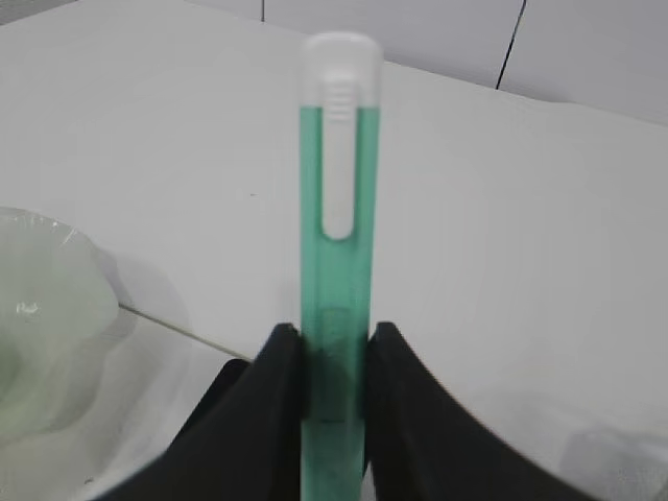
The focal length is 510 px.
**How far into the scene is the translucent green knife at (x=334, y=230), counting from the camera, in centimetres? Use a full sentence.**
The z-distance from the camera to the translucent green knife at (x=334, y=230) is 10.2 centimetres.

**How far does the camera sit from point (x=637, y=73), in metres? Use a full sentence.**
In this image, the depth of point (x=637, y=73) is roughly 0.703 metres.

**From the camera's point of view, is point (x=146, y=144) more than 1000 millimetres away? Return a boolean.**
false

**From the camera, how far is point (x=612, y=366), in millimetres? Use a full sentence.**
The z-distance from the camera to point (x=612, y=366) is 386 millimetres.

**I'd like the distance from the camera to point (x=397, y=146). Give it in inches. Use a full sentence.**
The camera is separated from point (x=397, y=146) by 24.0 inches.

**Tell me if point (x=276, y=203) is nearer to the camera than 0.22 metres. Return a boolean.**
false

